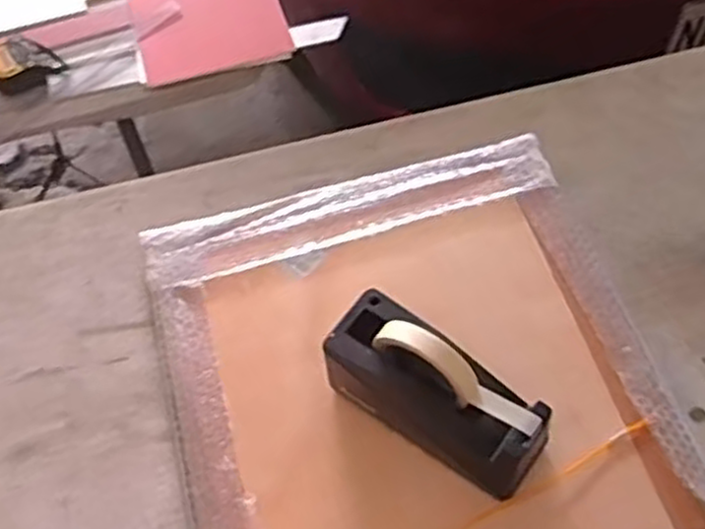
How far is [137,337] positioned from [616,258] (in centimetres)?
52.0

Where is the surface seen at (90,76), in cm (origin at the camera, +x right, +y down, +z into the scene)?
(-35.2, -24.8, 103.4)

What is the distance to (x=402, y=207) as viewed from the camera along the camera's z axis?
33.77 inches

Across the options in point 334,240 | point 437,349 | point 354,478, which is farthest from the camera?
point 334,240

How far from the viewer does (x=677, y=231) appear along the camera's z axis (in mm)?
845

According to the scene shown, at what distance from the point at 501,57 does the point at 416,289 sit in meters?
0.74

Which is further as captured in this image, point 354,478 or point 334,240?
point 334,240

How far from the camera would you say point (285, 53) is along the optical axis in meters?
1.03

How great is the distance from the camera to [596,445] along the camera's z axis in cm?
70.8

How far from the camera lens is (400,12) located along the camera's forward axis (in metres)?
1.45

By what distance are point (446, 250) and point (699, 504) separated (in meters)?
0.35

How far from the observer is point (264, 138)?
2.01 meters

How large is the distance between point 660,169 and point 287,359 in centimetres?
48.3

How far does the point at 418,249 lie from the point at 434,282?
0.04 meters

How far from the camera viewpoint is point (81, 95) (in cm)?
101.8

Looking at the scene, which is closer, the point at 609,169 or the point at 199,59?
the point at 609,169

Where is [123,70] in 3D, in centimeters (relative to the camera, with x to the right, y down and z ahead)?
(-30.6, -25.5, 103.4)

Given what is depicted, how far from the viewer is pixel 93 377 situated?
0.78 metres

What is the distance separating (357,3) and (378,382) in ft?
3.22

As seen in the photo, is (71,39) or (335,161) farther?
(71,39)

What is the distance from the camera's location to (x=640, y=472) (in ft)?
2.26

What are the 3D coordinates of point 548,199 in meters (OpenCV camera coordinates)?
(0.217, -0.069, 0.859)

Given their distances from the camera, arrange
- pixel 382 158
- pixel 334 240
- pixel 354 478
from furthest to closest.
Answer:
pixel 382 158 > pixel 334 240 > pixel 354 478
